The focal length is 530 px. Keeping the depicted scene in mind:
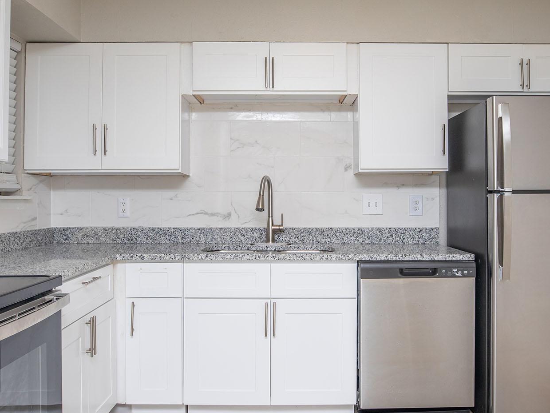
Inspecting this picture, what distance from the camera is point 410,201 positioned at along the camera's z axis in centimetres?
318

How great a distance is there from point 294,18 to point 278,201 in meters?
1.05

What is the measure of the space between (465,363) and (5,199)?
246 cm

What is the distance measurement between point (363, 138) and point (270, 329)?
1.14 meters

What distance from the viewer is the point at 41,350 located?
1.75 metres

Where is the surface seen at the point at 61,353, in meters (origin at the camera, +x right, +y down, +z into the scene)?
(-0.77, 0.53, 1.96)

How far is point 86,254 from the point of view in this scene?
8.81 feet

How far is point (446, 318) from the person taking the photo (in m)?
2.60

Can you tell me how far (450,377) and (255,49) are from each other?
2002mm

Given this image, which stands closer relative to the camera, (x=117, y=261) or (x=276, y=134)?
(x=117, y=261)

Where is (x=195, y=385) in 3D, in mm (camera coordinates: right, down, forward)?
(-393, 904, 2701)

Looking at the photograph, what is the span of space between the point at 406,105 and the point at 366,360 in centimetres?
139

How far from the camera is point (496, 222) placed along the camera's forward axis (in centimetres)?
246

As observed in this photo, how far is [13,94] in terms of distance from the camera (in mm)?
2923

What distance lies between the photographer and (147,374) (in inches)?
107

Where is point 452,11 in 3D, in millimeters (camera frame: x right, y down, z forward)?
(997, -1092, 2911)

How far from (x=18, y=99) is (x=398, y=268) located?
2.22m

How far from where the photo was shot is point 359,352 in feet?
8.63

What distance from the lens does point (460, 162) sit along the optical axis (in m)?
2.82

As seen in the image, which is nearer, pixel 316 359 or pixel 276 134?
pixel 316 359
